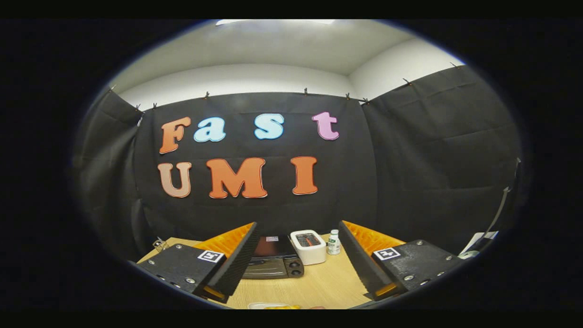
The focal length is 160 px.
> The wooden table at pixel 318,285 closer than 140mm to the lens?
No.
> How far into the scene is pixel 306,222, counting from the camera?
942mm.
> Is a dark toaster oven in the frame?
Yes.
